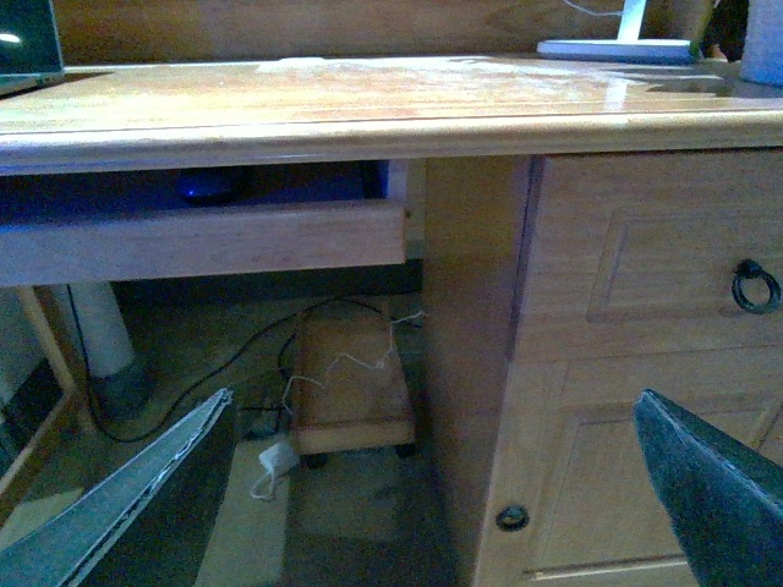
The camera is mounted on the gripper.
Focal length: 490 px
Query: I need to center on the pull-out tray at (201, 239). Shift left or right?
Result: Left for the pull-out tray at (201, 239).
Query: How far must the end effector move forward until its tips are level with the pull-out tray at (201, 239)?
Result: The pull-out tray at (201, 239) is 23.7 cm ahead.
Query: Robot, how far are your fingertips from the mouse at (208, 184)?
Result: 29.5 cm, roughly.
